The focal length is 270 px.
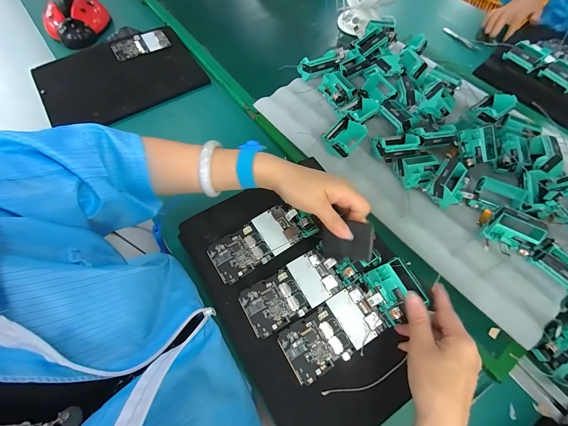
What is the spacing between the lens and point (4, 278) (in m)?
0.174

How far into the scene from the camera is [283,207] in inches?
15.94

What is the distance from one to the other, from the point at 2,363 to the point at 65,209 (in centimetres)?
12.9

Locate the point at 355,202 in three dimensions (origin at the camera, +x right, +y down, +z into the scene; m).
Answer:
(0.082, -0.012, 0.308)

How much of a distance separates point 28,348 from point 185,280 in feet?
0.600

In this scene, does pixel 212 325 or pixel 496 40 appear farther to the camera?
pixel 496 40

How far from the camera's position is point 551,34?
24.24 inches

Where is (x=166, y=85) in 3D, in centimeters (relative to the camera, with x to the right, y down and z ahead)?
(-26.0, -28.2, 58.9)

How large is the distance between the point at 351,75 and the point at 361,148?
0.615ft

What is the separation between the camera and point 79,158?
262 mm

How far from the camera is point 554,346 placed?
1.180 feet

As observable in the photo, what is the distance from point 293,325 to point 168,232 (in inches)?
9.92

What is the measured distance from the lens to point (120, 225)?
0.357m

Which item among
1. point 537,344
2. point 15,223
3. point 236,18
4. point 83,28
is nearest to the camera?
point 15,223

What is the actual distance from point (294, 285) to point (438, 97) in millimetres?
421

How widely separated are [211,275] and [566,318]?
1.731ft

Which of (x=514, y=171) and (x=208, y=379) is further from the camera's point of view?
(x=514, y=171)

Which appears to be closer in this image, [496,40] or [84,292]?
[84,292]

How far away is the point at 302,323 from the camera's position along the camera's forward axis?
33.5cm

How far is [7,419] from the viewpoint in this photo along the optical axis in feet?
0.506

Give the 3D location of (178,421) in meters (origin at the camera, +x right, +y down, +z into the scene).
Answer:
(-0.090, 0.179, 0.228)

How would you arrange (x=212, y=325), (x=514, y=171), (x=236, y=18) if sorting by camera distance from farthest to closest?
(x=236, y=18) → (x=514, y=171) → (x=212, y=325)

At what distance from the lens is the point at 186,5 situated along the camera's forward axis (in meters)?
0.697
